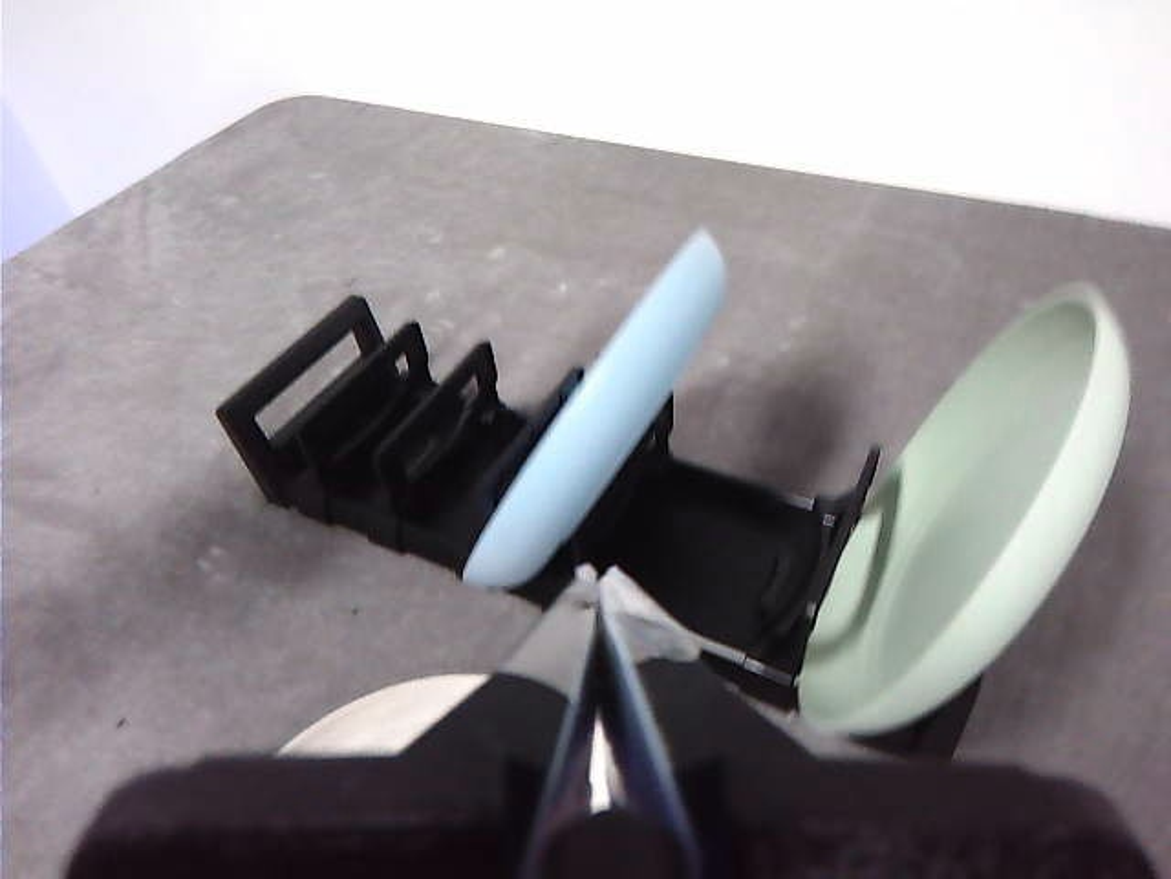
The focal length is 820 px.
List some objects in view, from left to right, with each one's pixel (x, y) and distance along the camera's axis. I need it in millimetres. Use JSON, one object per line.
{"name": "white plate", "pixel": [617, 400], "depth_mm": 296}
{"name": "light green bowl", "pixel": [981, 513], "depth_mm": 336}

